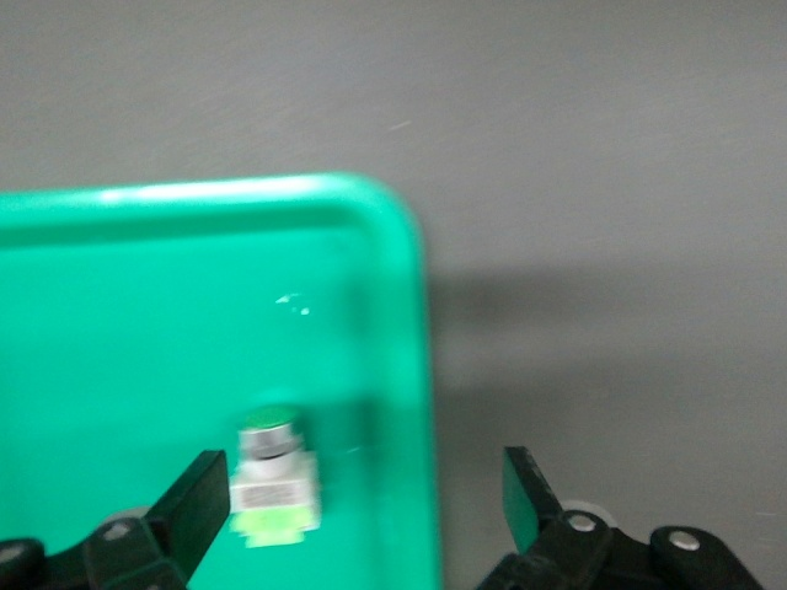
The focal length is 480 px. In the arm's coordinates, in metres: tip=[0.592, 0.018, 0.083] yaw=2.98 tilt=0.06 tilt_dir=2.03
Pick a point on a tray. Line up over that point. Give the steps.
Tray: at (183, 307)
Where the gripper would land: (371, 395)
Error right in the picture ≈ -0.093 m
Error up in the picture ≈ 0.050 m
Picture right, in the arm's axes = (cos(yaw), sin(yaw)) = (cos(2.98), sin(2.98)) = (-0.987, 0.161)
Picture up, in the arm's axes = (-sin(yaw), cos(yaw)) = (-0.161, -0.987)
Move = error right * picture right + error up * picture up = -0.093 * (-0.987, 0.161) + 0.050 * (-0.161, -0.987) = (0.084, -0.064) m
Target = tip + move = (0.592, 0.018) + (0.084, -0.064) = (0.676, -0.046) m
Distance to move = sqrt(0.084^2 + (-0.064)^2) = 0.106 m
Lined up to begin with (within 0.02 m)? 0.106 >= 0.02, so no
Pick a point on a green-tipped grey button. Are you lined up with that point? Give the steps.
Green-tipped grey button: at (273, 473)
Where the gripper would land: (371, 395)
Error right in the picture ≈ -0.048 m
Error up in the picture ≈ -0.029 m
Picture right, in the arm's axes = (cos(yaw), sin(yaw)) = (cos(2.98), sin(2.98)) = (-0.987, 0.161)
Picture up, in the arm's axes = (-sin(yaw), cos(yaw)) = (-0.161, -0.987)
Move = error right * picture right + error up * picture up = -0.048 * (-0.987, 0.161) + (-0.029) * (-0.161, -0.987) = (0.052, 0.021) m
Target = tip + move = (0.592, 0.018) + (0.052, 0.021) = (0.644, 0.039) m
Distance to move = sqrt(0.052^2 + 0.021^2) = 0.056 m
Lined up (within 0.02 m)? 0.056 >= 0.02, so no
